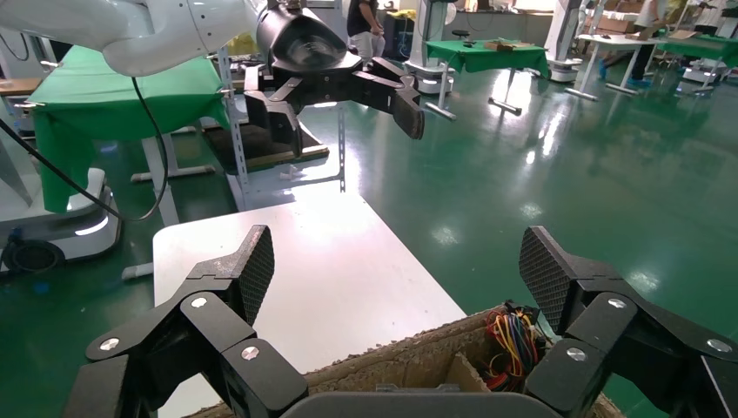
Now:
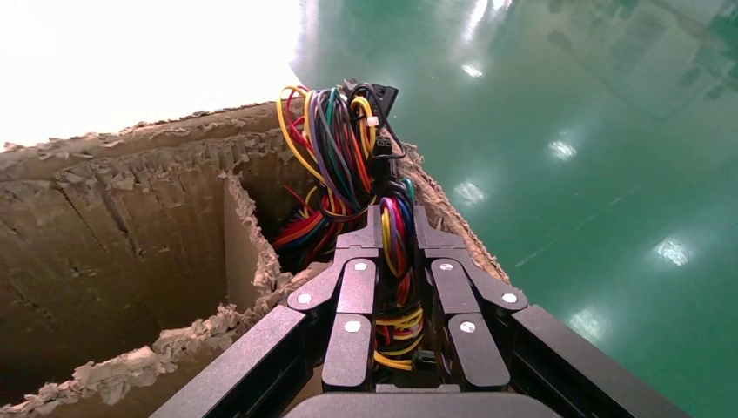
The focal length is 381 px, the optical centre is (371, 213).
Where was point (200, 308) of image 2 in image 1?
out of view
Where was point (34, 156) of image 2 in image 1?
[390, 350]
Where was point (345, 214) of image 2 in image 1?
[521, 375]
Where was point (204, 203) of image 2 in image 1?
[438, 368]
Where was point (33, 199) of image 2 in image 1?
[384, 369]
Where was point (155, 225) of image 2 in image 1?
[416, 381]
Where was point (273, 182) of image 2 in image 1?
[473, 355]
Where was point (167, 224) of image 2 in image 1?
[421, 380]
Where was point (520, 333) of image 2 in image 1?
on the gripper
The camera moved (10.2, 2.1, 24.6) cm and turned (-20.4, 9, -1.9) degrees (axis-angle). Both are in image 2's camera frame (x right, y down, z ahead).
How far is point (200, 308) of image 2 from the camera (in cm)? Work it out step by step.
In image 1: out of view, so can't triangulate
Estimated depth ~ 30.6 cm
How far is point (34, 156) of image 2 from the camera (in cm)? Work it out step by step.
In image 1: (390, 350)
Lens distortion: small
Without the rotation = (390, 350) rotated by (20.4, -9, 1.9) degrees = (328, 208)
Shift in x = 328 - 34 = 294 px
Pixels from centre = 328 - 371 = -43 px
Depth = (focal length * move right - pixels from centre * move ahead) / shift = (381 * 10.2 - (-43) * 24.6) / 294 = (3886.2 - (-1057.8)) / 294 = 4944 / 294 = 16.8 cm
